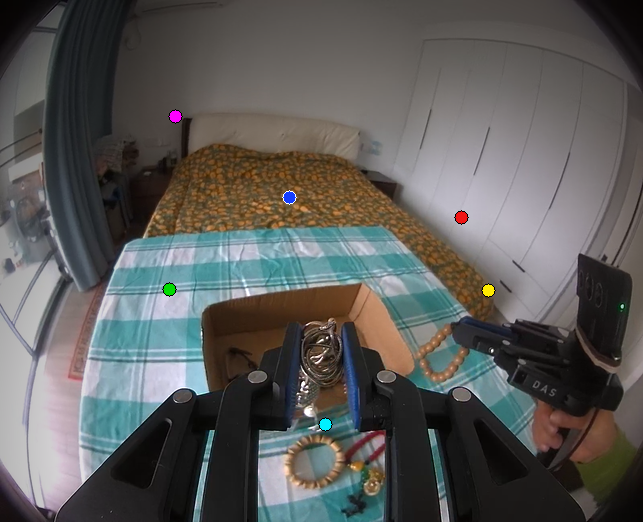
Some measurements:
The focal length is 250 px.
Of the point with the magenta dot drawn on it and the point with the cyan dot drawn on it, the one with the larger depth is the point with the magenta dot drawn on it.
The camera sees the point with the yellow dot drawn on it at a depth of four feet.
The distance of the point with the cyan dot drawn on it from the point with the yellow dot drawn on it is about four feet.
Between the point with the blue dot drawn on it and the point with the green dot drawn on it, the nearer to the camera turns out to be the point with the green dot drawn on it.
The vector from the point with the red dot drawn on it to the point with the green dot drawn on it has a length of eight feet.
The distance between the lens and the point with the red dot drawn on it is seven feet.
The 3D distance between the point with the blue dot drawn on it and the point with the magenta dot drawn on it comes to five feet.
